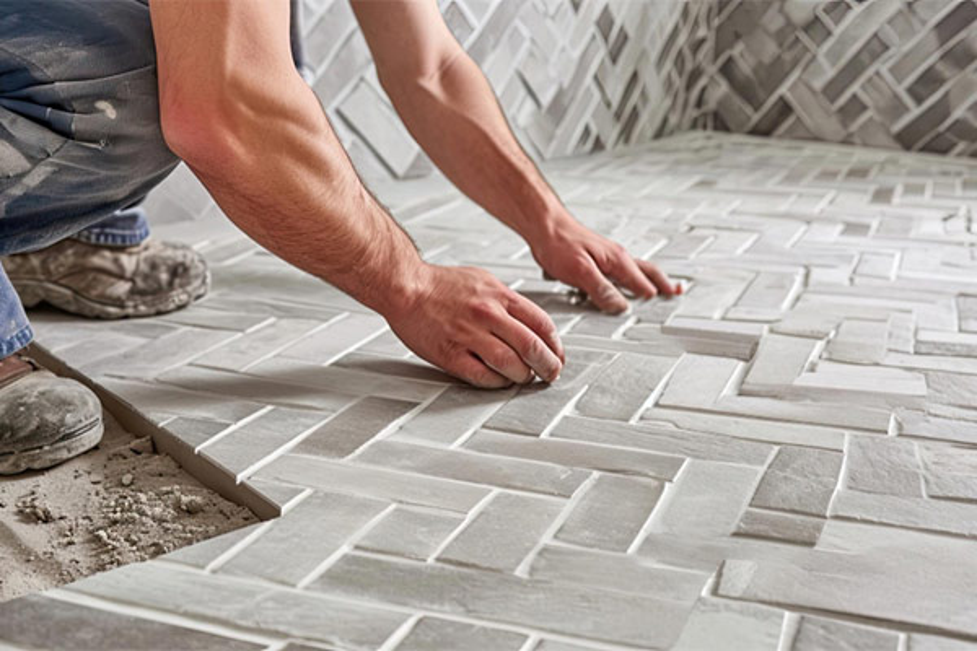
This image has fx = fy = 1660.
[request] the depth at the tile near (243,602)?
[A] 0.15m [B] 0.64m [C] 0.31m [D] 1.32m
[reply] [D]
